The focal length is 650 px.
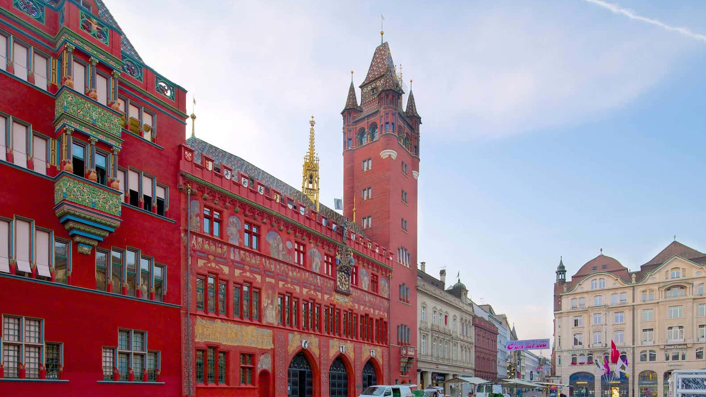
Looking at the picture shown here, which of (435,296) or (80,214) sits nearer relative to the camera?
(80,214)

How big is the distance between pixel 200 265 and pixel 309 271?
11.0 meters

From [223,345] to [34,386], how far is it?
11.2 metres

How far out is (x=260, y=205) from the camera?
119ft

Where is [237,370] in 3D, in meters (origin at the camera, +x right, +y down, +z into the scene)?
(-5.83, 8.66, 33.23)

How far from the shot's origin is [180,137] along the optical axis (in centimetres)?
3132

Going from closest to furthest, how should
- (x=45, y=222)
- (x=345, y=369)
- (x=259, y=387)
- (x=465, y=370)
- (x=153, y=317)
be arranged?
(x=45, y=222) → (x=153, y=317) → (x=259, y=387) → (x=345, y=369) → (x=465, y=370)

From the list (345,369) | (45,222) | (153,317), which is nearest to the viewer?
(45,222)

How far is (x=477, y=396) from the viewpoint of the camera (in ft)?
146

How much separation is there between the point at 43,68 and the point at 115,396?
41.4 feet

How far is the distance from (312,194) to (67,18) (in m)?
30.5

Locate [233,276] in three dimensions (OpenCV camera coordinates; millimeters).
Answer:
(-6138, 4039, 33835)

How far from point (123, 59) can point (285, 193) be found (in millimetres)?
17399

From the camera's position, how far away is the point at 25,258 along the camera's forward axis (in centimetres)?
2237

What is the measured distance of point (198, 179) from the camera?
31681 mm

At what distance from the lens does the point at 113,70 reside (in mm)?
26562

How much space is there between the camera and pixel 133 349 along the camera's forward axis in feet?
87.3

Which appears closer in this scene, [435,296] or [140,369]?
[140,369]

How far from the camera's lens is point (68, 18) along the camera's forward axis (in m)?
24.5

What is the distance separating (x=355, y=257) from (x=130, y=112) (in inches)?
940

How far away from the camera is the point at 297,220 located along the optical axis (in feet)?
132

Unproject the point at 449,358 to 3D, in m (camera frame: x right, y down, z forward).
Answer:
(10.33, 17.23, 70.02)

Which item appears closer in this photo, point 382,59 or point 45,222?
point 45,222
